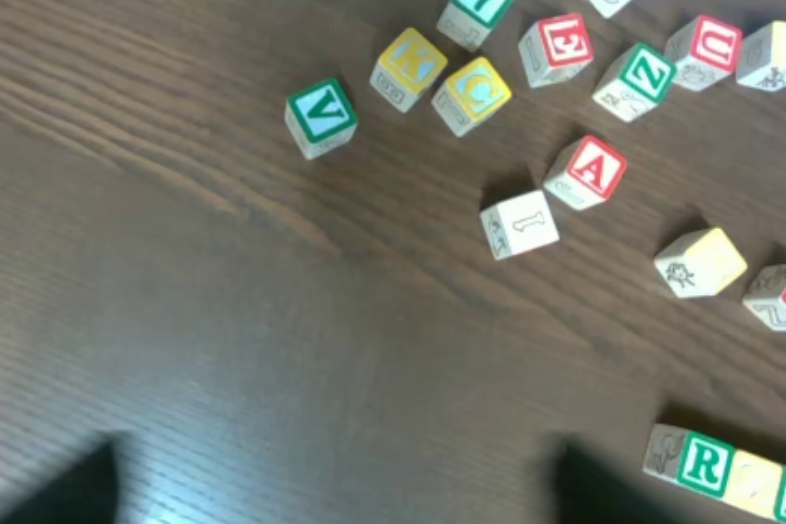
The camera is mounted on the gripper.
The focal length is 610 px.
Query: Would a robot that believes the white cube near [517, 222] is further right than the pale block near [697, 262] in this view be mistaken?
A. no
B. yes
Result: B.
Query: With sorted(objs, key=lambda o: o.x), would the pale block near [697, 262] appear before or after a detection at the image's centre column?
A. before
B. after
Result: B.
